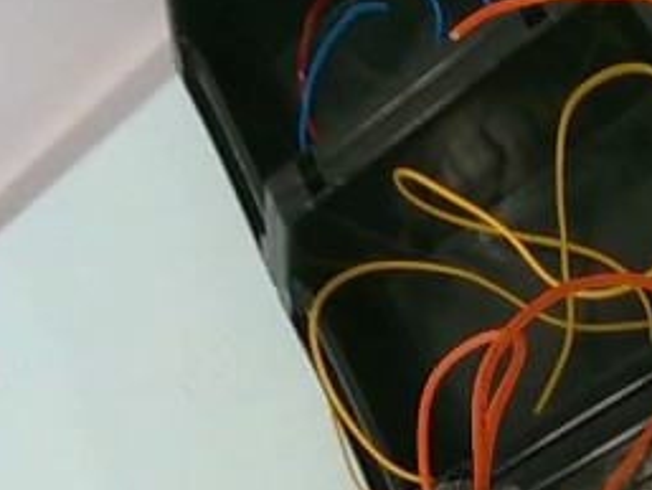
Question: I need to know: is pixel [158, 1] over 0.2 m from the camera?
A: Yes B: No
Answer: A

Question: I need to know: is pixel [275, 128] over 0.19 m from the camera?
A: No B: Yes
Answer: B

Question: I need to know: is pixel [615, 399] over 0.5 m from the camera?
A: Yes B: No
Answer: B

